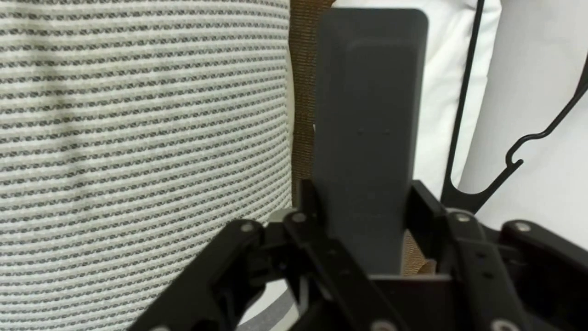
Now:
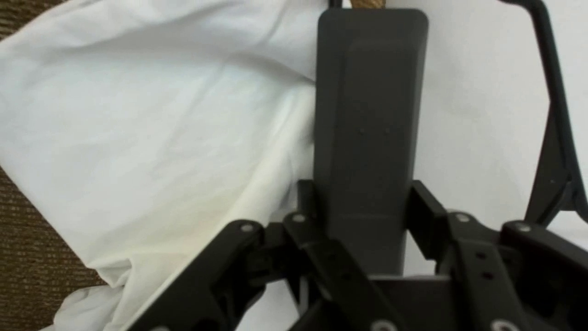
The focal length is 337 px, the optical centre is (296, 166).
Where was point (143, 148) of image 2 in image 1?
hidden
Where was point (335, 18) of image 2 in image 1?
moved
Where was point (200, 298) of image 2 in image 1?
on the gripper
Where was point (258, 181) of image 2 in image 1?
[442, 50]
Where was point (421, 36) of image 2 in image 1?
moved
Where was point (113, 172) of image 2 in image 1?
hidden
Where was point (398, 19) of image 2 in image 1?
moved
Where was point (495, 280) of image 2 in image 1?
on the gripper
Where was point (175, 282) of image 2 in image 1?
on the gripper
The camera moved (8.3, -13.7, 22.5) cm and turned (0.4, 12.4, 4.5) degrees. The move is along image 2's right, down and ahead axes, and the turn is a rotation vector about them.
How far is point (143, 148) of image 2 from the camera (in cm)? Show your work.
Same point in image 1: hidden, so can't triangulate
Depth ≈ 15.4 cm
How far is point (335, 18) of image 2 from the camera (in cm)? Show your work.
Same point in image 1: it moved, so can't triangulate
Depth ≈ 13.0 cm
